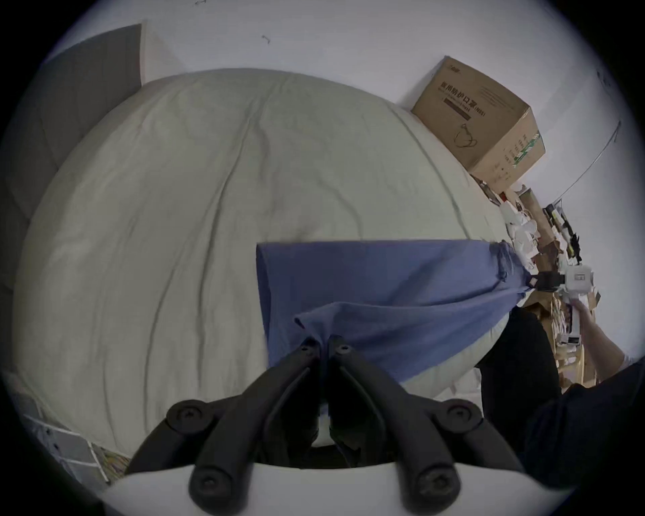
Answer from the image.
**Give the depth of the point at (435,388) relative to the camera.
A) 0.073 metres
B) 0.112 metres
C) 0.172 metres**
C) 0.172 metres

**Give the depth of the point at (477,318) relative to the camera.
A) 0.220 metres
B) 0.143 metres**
A) 0.220 metres

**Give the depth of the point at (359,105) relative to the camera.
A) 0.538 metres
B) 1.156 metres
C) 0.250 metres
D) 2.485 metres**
A) 0.538 metres

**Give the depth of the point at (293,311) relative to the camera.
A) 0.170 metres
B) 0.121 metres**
A) 0.170 metres

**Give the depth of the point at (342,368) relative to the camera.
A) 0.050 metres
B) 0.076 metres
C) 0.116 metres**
B) 0.076 metres

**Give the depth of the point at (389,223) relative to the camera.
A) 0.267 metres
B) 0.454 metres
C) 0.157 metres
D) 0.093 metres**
A) 0.267 metres

